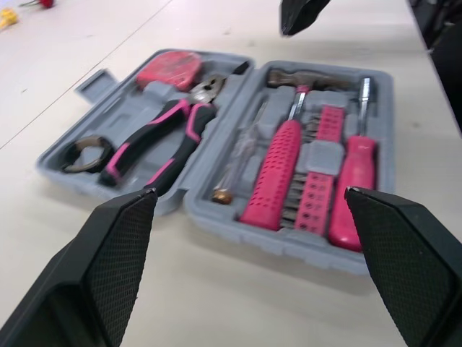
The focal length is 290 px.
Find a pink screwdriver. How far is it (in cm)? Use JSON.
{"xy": [358, 170], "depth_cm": 17.7}
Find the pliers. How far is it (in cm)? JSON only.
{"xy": [195, 108], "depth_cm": 23.4}
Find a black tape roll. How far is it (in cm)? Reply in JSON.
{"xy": [71, 153], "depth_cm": 22.2}
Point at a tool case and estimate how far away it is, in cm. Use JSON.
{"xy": [124, 108], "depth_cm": 27.0}
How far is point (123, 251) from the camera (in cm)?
7.1
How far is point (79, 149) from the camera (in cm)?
22.9
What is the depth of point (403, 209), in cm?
7.3
